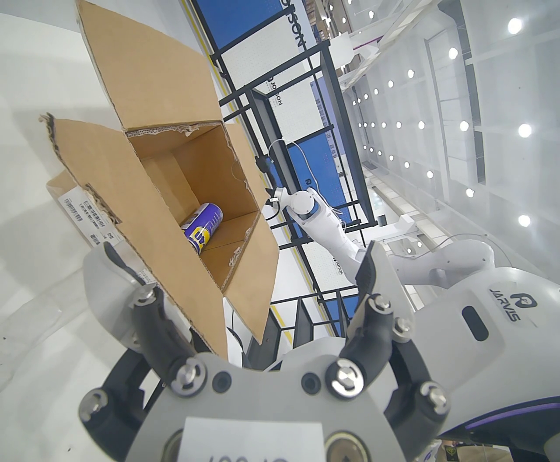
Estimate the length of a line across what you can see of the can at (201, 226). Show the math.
Real span ≈ 6.1 cm
Endpoints: (189, 218), (213, 234)
Span in pixels = √((213 - 189)² + (234 - 218)²) = 29 px
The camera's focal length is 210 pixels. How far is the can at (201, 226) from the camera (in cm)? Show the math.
Depth = focal length × real span / span in pixels = 210 × 6.1 / 29 = 44.2 cm
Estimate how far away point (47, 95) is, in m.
0.278
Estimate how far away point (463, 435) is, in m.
0.298
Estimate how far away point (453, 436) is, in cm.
30.8
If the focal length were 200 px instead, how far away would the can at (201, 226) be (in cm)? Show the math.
Depth = focal length × real span / span in pixels = 200 × 6.1 / 29 = 42.1 cm
